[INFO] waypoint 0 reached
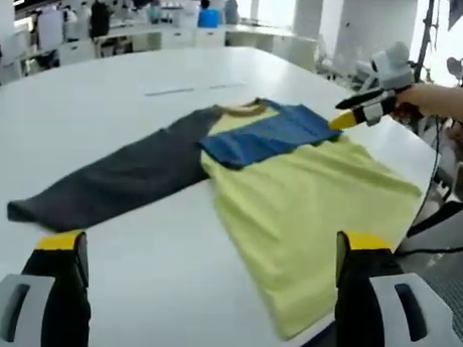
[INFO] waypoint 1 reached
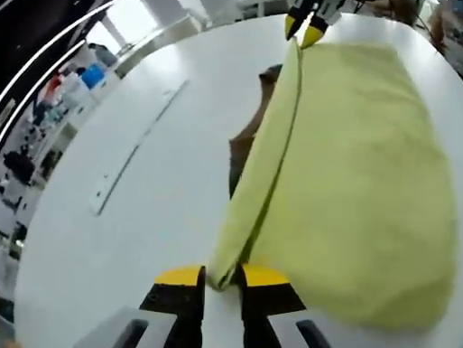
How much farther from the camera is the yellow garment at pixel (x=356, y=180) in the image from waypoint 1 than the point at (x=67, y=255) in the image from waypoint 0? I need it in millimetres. 56
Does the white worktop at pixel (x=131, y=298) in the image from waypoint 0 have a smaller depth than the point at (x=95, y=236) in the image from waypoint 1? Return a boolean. true
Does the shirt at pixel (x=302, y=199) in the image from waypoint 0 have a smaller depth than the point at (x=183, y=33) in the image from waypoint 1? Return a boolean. true
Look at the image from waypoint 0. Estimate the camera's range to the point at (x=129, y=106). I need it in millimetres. 432
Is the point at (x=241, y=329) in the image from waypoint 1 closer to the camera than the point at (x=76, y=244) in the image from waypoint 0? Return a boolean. false
